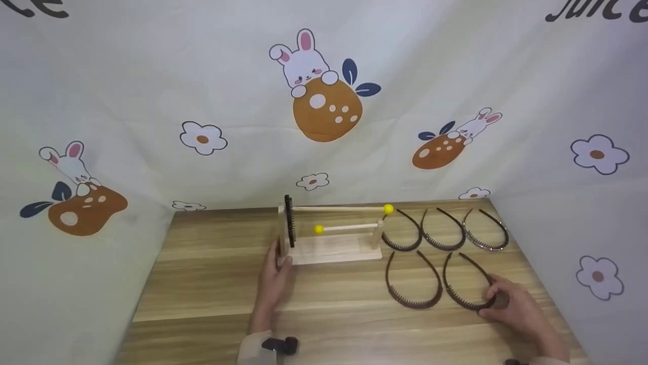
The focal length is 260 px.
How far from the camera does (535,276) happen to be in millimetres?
688

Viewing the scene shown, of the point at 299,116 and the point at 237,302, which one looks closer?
the point at 299,116

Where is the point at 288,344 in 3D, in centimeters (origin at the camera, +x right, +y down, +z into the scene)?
(-8.4, 34.3, 55.5)

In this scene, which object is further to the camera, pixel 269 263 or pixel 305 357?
pixel 269 263

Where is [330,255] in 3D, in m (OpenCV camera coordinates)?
(0.006, 0.198, 0.705)

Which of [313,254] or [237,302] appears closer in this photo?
[237,302]

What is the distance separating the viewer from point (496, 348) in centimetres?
57.9

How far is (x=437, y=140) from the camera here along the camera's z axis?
0.623 metres

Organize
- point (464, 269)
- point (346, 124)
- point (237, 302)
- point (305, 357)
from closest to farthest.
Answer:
point (346, 124) < point (305, 357) < point (237, 302) < point (464, 269)

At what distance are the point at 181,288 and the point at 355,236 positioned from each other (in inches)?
18.20

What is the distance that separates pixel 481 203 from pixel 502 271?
241 millimetres

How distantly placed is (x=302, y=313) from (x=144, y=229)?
44.5cm

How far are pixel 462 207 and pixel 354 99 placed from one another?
583mm

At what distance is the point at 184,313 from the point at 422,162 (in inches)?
26.54

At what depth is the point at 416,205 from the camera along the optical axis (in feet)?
2.759

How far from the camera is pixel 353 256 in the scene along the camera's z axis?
704 millimetres

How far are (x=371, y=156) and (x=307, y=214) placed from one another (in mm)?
289

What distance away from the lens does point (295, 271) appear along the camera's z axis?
69.0 cm

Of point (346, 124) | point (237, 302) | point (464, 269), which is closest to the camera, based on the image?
point (346, 124)

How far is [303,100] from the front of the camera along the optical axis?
19.11 inches

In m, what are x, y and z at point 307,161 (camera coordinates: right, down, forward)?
(-0.049, -0.044, 0.613)

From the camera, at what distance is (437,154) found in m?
0.663

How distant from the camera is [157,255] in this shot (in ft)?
2.292
